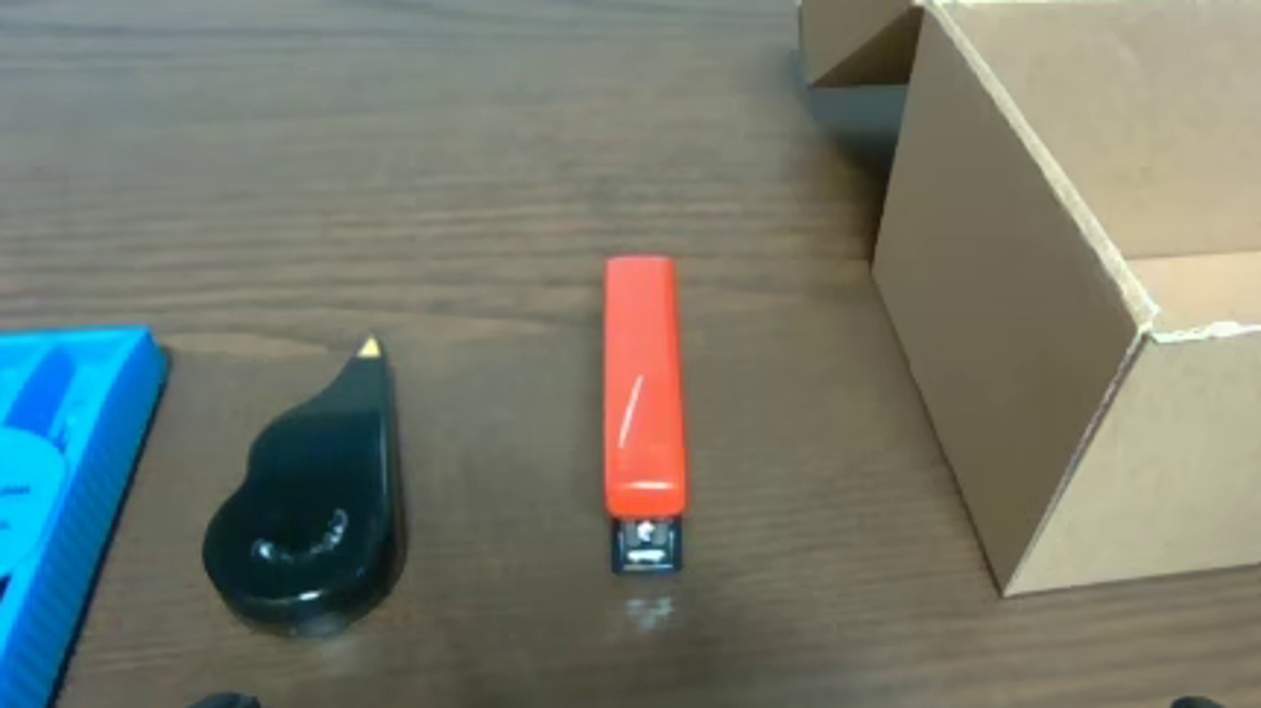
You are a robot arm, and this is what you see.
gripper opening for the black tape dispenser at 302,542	6 cm
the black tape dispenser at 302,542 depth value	23 cm
